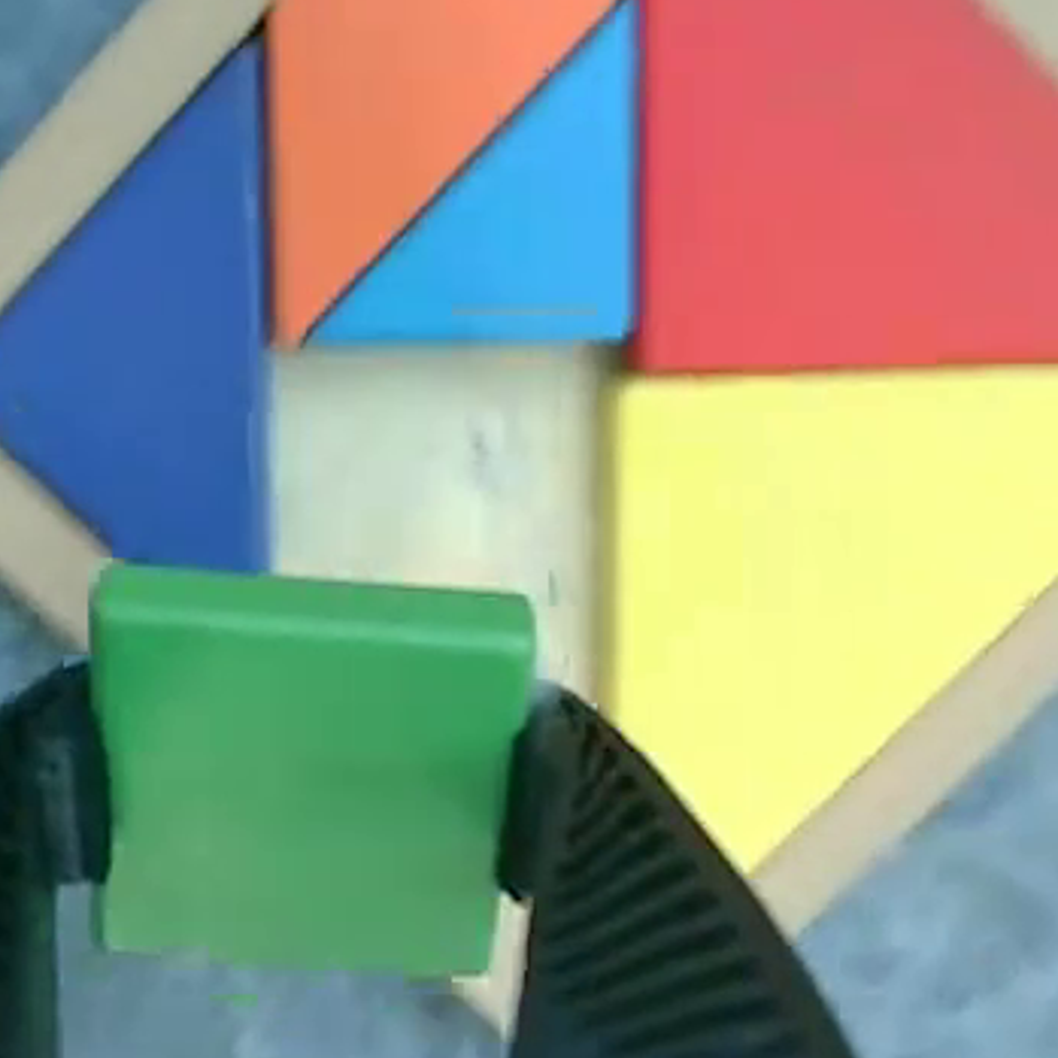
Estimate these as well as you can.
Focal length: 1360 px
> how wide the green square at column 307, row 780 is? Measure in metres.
Somewhere near 0.035 m.
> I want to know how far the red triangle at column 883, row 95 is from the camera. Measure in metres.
The red triangle at column 883, row 95 sits about 0.138 m away.
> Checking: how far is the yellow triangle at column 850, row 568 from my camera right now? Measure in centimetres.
It's 14.5 cm away.
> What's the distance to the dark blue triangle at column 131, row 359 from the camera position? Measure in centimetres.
Estimated at 14.4 cm.
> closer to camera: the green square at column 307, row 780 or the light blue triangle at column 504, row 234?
Looks like the green square.
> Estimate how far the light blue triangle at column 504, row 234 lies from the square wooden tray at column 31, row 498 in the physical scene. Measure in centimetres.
5.7 cm
